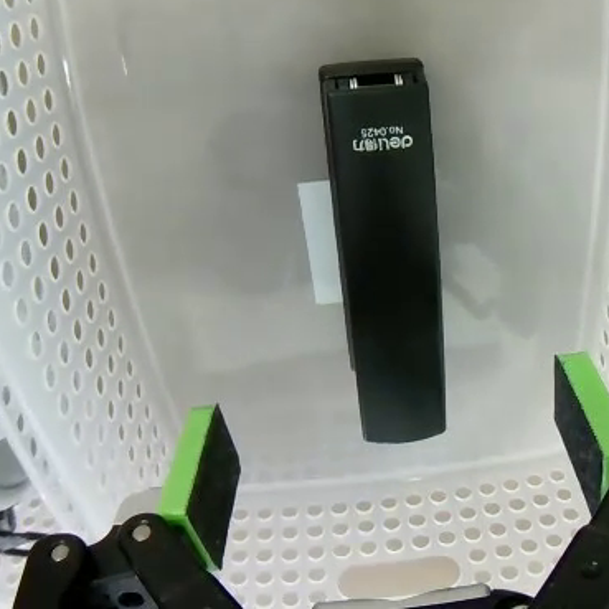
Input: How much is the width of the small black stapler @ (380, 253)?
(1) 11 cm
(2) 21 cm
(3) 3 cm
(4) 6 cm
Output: 3
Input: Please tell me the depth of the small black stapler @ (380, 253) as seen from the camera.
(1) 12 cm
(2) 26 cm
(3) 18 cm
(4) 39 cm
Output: 3
